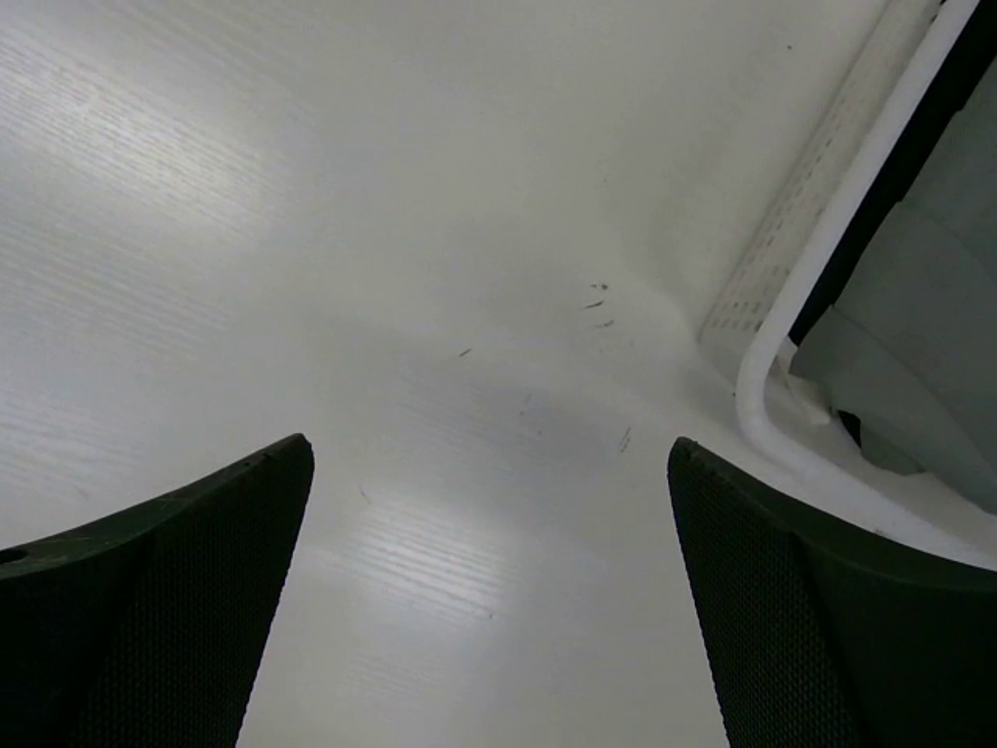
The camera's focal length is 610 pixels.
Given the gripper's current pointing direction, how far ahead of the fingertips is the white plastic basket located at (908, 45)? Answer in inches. Around 9.2 in
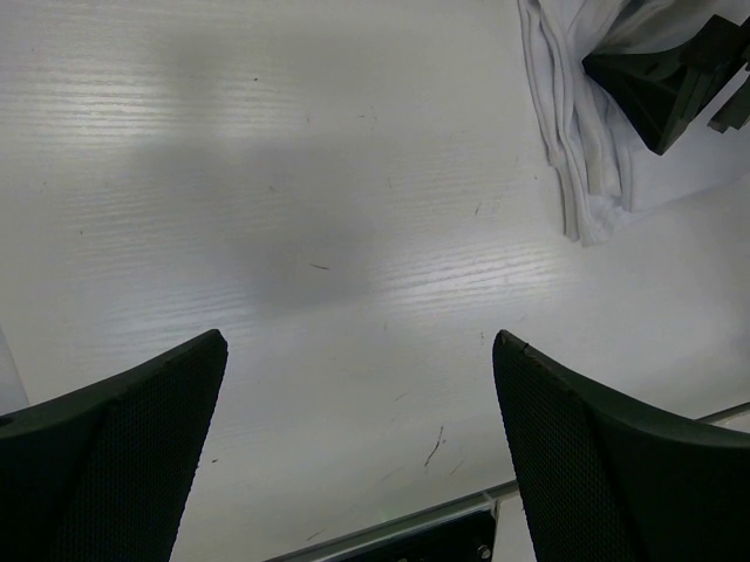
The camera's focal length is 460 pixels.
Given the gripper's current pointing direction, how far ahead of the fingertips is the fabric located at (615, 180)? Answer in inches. Around 7.9 in
